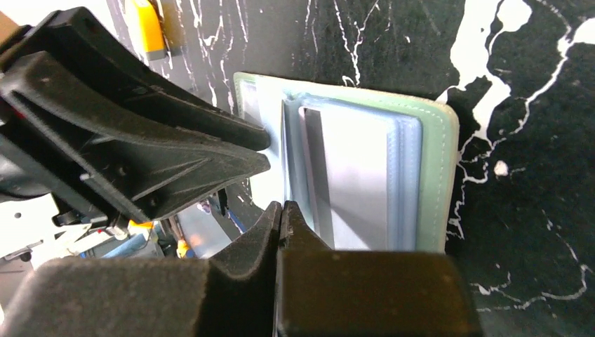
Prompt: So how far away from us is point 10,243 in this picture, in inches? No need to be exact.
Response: 13 inches

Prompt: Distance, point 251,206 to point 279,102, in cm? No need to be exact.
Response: 15 centimeters

